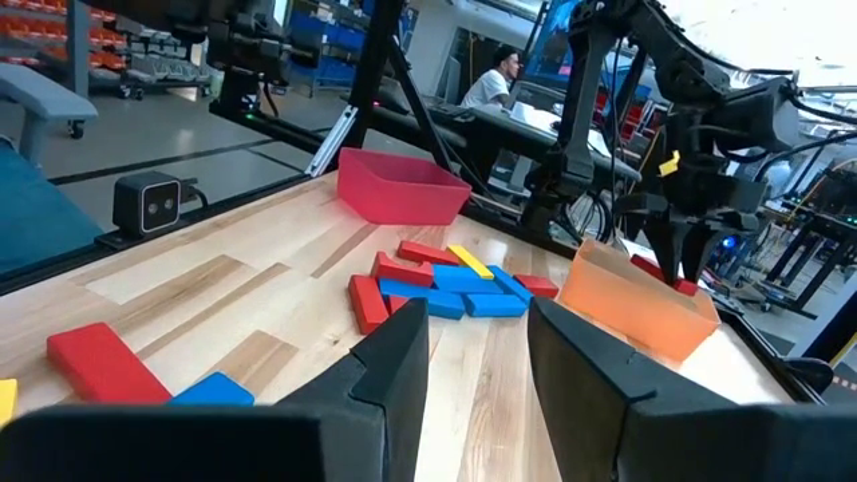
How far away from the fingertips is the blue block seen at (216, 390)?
Roughly 20.0 centimetres

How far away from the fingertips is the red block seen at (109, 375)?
Roughly 24.0 centimetres

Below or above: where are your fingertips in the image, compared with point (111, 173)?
Below

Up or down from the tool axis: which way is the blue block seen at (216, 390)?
Down

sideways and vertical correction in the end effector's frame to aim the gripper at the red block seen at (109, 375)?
Left: 19.4 centimetres, down: 9.7 centimetres

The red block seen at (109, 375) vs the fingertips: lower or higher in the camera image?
Lower

